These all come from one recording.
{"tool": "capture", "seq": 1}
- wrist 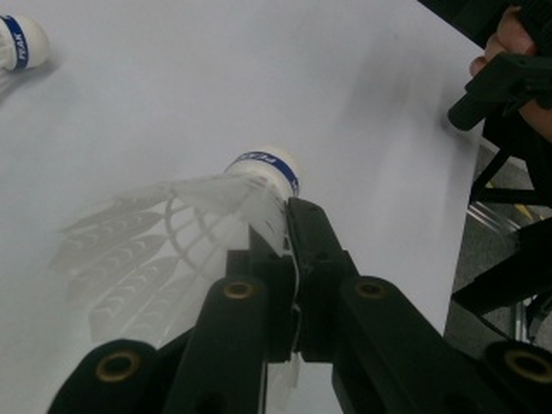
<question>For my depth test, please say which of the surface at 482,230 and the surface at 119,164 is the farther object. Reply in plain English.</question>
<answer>Depth comparison of the surface at 482,230 and the surface at 119,164: the farther is the surface at 482,230.</answer>
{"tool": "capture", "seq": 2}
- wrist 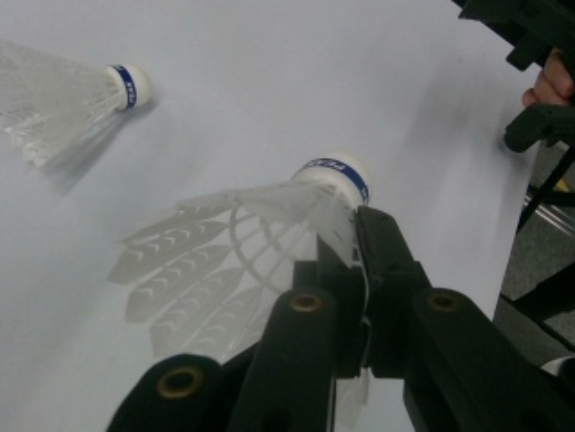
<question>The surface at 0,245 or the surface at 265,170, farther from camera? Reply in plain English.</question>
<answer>For the surface at 0,245 versus the surface at 265,170, the deeper object is the surface at 265,170.</answer>
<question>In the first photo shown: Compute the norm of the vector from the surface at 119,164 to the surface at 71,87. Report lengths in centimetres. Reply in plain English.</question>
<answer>Going straight from the surface at 119,164 to the surface at 71,87 covers 5.6 cm.</answer>
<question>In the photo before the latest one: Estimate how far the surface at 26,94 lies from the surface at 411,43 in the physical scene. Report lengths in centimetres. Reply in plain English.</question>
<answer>The distance from the surface at 411,43 to the surface at 26,94 is 33.2 cm.</answer>
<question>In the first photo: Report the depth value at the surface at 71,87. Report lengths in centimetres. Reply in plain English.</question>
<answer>Along the camera's viewing axis, the surface at 71,87 is 20.4 cm out.</answer>
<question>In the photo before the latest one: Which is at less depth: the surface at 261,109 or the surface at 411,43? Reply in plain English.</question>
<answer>Comparing how far the surface at 261,109 and the surface at 411,43 are from the camera, the nearer is the surface at 261,109.</answer>
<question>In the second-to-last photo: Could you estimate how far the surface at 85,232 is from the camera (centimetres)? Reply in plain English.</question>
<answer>The camera is separated from the surface at 85,232 by 17.3 cm.</answer>
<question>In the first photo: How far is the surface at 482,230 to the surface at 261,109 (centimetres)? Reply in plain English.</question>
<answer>The straight-line distance between the surface at 482,230 and the surface at 261,109 is 140.7 cm.</answer>
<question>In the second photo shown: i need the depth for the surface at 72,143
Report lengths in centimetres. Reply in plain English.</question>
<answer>The camera's distance to the surface at 72,143 comes out to 23.9 cm.</answer>
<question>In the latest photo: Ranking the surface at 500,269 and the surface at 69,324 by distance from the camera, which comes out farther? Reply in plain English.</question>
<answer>Out of the surface at 500,269 and the surface at 69,324, the one further from the camera is the surface at 500,269.</answer>
